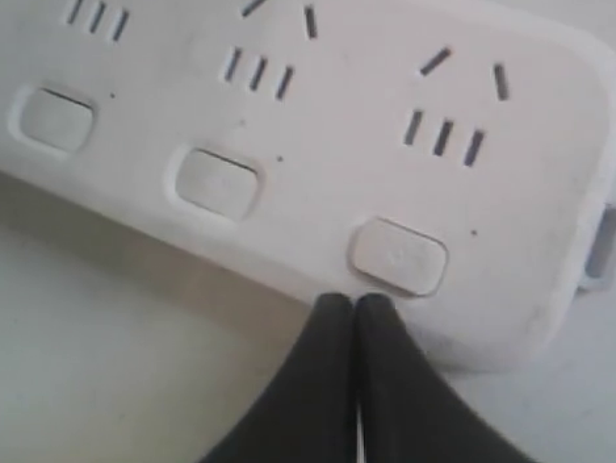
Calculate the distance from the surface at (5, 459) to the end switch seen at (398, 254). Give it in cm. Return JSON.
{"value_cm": 11.6}
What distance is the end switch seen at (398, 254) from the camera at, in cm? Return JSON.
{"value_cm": 12.0}
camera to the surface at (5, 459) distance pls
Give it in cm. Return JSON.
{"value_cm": 17.0}
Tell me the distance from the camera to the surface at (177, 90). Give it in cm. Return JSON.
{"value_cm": 13.6}
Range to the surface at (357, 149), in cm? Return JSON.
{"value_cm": 12.5}
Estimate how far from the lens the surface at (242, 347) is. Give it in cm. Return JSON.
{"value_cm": 15.8}
